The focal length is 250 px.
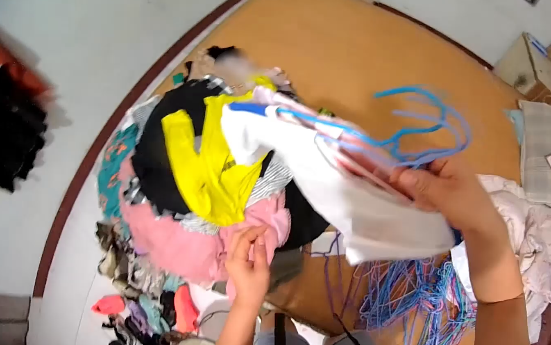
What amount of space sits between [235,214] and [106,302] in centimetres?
115.9

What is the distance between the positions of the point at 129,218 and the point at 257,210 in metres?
0.48

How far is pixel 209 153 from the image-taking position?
75.4cm

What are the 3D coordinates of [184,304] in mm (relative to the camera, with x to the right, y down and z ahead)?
(-500, 675, 1138)

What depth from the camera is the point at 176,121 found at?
78.6 cm

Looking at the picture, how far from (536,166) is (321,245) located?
132.7 centimetres

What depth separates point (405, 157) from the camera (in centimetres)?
22.0

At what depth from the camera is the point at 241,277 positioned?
0.37 metres

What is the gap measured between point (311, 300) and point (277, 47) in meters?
1.02

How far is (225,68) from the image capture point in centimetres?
106.5

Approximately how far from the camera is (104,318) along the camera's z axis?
1054mm

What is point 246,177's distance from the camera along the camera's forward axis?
786mm

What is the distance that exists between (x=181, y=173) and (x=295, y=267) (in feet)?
1.58

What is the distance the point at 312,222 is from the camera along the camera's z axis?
2.750 ft

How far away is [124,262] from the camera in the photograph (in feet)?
4.00

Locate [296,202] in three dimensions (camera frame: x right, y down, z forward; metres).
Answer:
(0.070, 0.101, 0.844)

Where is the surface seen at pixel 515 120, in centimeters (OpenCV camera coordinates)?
(138.5, -33.1, 95.4)
